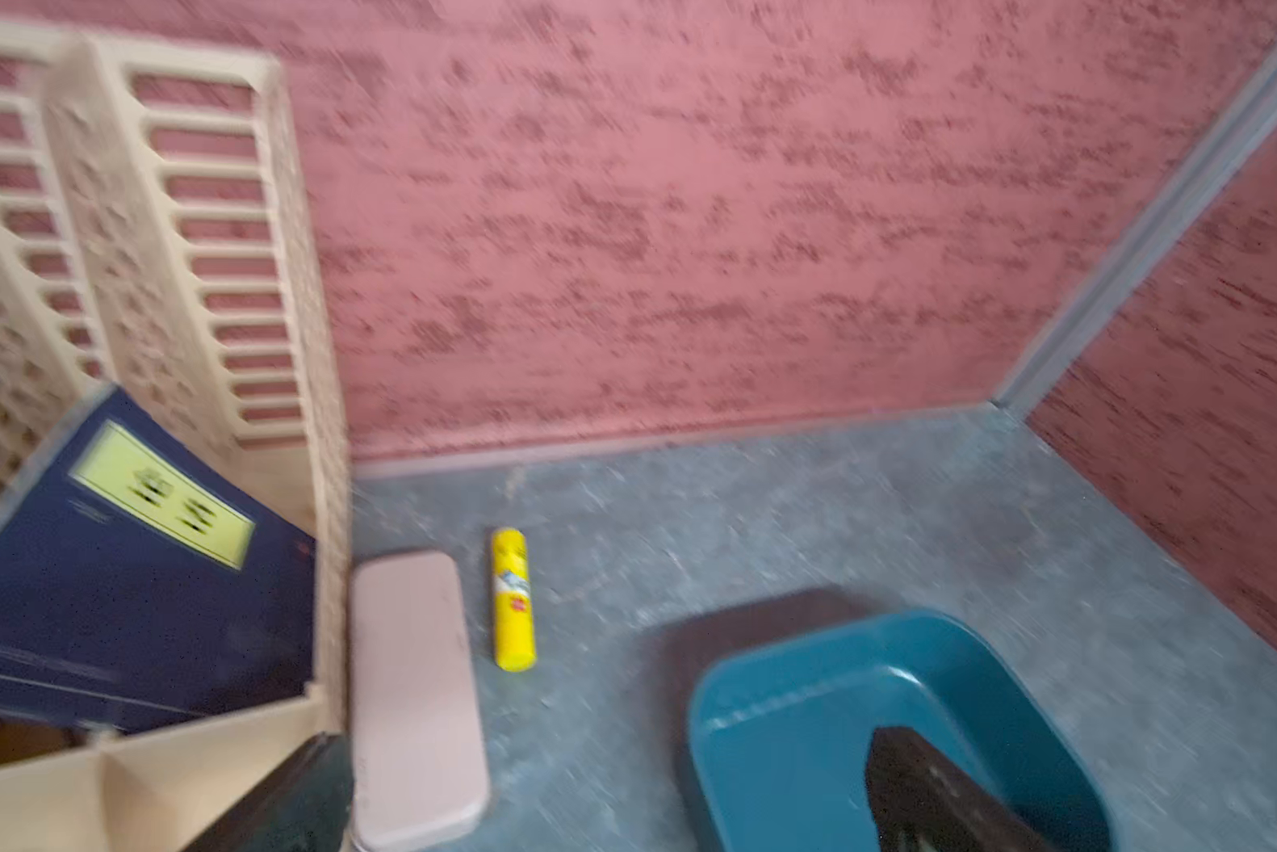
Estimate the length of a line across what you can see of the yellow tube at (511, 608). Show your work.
Real size ≈ 10.0 cm
Opposite edges: (506, 528), (516, 672)
Apparent size = √((516 − 506)² + (672 − 528)²) = 144 px
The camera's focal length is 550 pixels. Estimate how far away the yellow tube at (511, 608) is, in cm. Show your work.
Depth = focal length × real size / apparent size = 550 × 10.0 / 144 = 38.2 cm
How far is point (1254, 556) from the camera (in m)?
0.577
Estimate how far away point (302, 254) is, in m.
0.305
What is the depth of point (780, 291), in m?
0.526
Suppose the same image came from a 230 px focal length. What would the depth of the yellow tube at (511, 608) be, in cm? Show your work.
Depth = focal length × real size / apparent size = 230 × 10.0 / 144 = 16.0 cm
